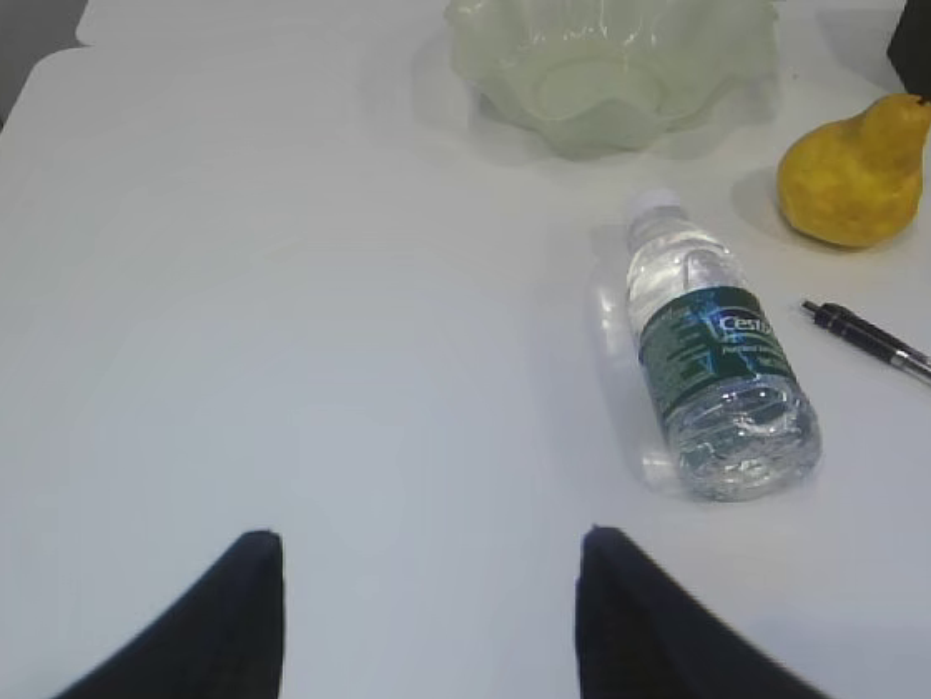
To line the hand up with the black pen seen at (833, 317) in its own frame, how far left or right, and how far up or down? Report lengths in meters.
right 0.216, then down 0.056
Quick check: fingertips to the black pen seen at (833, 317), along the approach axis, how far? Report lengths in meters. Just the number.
0.315
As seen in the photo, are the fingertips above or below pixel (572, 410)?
below
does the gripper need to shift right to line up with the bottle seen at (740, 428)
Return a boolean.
true
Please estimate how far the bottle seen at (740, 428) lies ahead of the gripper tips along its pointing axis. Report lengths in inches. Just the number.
8.3
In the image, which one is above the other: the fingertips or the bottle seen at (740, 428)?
the bottle seen at (740, 428)
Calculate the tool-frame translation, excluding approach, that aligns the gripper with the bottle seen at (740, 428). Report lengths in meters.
right 0.132, then down 0.071
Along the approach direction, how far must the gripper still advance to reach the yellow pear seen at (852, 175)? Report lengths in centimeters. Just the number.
34.5
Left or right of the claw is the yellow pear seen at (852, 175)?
right
